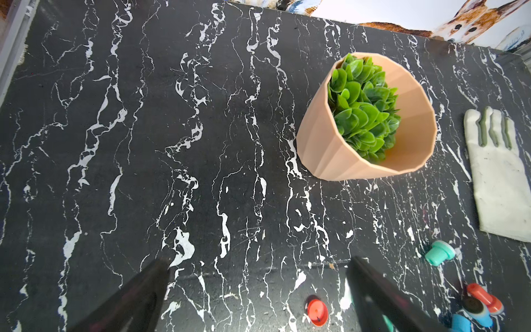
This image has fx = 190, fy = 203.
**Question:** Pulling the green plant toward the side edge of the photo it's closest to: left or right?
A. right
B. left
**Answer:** A

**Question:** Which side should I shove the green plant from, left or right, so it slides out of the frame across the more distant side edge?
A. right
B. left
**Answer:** A

